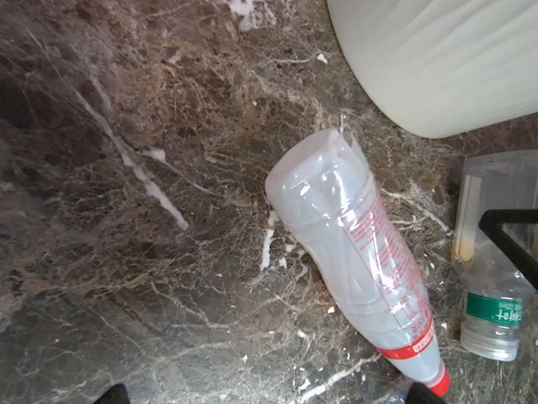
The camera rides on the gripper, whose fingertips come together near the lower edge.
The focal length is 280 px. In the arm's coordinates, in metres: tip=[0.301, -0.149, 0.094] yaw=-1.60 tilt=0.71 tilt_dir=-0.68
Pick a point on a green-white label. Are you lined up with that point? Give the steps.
Green-white label: at (502, 311)
Spot straight below the gripper: (205, 341)
Error right in the image ≈ 0.233 m
Error up in the image ≈ 0.004 m
Image right, in the arm's axes = (cos(yaw), sin(yaw)) = (cos(-1.60), sin(-1.60)) = (-0.029, -1.000)
Image up, in the arm's axes = (-sin(yaw), cos(yaw)) = (1.000, -0.029)
Move = error right × image right + error up × image up = 0.233 × (-0.029, -1.000) + 0.004 × (1.000, -0.029) = (-0.003, -0.233) m
Goal = tip + move = (0.301, -0.149) + (-0.003, -0.233) = (0.298, -0.382) m
Length of the move = √((-0.003)² + (-0.233)²) = 0.233 m
Lined up (within 0.02 m)? 0.233 ≥ 0.02, so no
